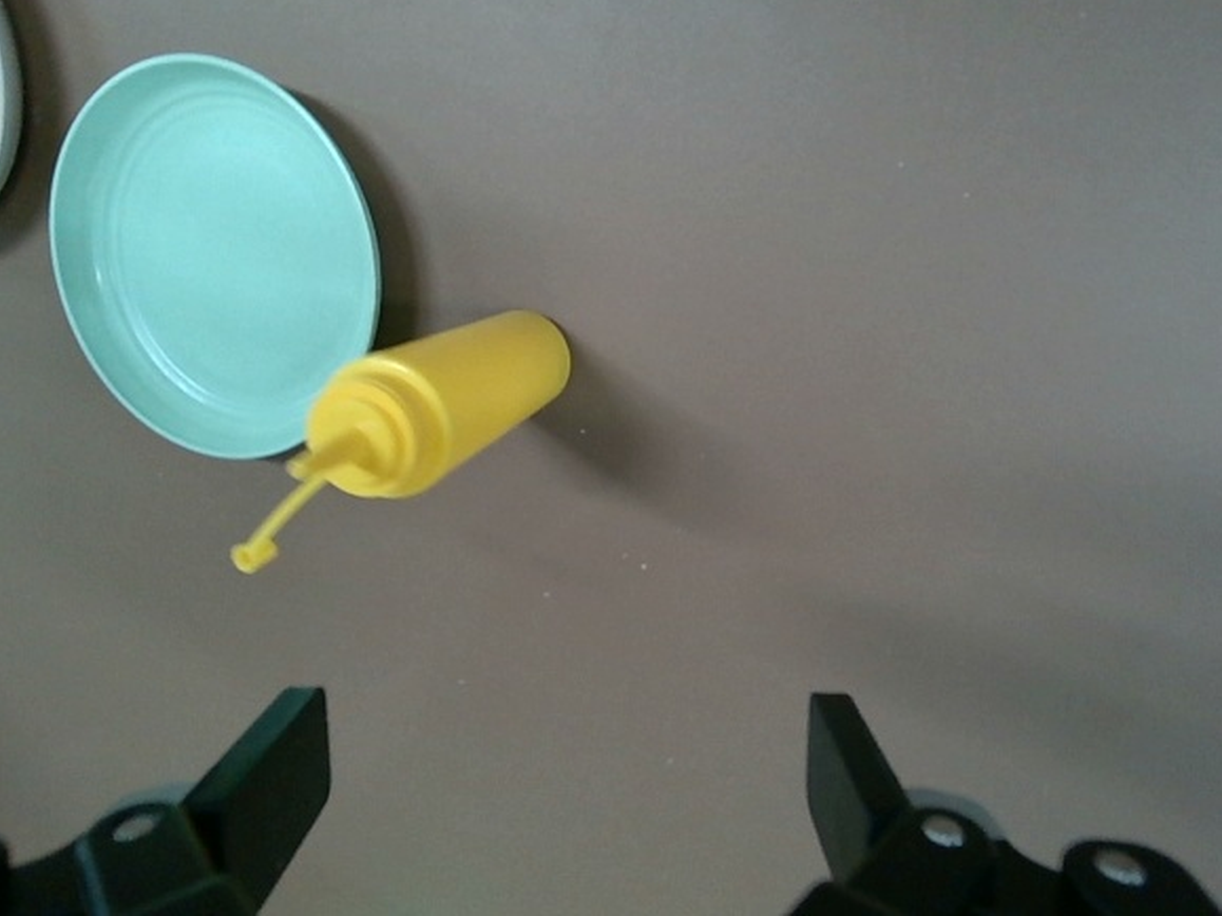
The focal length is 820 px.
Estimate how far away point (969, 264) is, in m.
0.326
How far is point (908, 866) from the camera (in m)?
0.097
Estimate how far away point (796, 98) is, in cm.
33.0
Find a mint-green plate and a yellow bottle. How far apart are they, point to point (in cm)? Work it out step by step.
Mint-green plate: at (205, 252), depth ≈ 42.8 cm
Yellow bottle: at (442, 404), depth ≈ 26.0 cm
Offset across the image ≈ 18.3 cm
Depth offset = 42.8 − 26.0 = 16.8 cm
Straight-line distance = √(offset across the image² + depth offset²) = √(18.3² + 16.8²) = 24.8 cm
